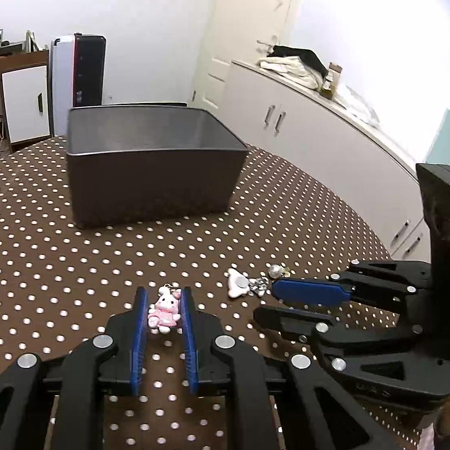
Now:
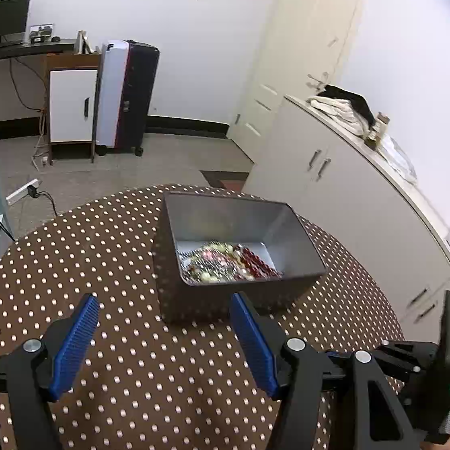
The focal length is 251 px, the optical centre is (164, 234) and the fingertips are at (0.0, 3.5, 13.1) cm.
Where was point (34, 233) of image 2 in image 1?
out of view
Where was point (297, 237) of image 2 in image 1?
[221, 135]
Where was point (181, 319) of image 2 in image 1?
[94, 224]
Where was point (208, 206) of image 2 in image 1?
[115, 117]
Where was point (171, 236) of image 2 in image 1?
[71, 140]
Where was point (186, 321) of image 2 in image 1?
[100, 226]
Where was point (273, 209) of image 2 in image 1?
[191, 115]
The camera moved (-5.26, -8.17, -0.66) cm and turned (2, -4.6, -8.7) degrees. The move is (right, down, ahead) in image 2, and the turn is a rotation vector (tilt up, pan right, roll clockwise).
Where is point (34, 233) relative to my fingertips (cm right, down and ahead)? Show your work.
In image 1: out of view, so can't triangulate
Depth by eye: about 23.5 cm
Right of the camera: about -13.5 cm
Down from the camera: about -0.1 cm
From the fingertips = (right, down, depth) - fingertips = (-13.5, -0.1, 23.5) - (0.0, 3.5, 13.1) = (-13.5, -3.6, 10.4) cm
Is that point where the fingertips would close? no
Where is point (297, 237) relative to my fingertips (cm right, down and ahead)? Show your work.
In image 1: (221, 135)
Lens distortion: too large to triangulate
Depth by eye: about 22.9 cm
Right of the camera: about 13.6 cm
Down from the camera: about 0.3 cm
From the fingertips = (right, down, depth) - fingertips = (13.6, 0.3, 22.9) - (0.0, 3.5, 13.1) = (13.6, -3.2, 9.8) cm
Is that point where the fingertips would close? no
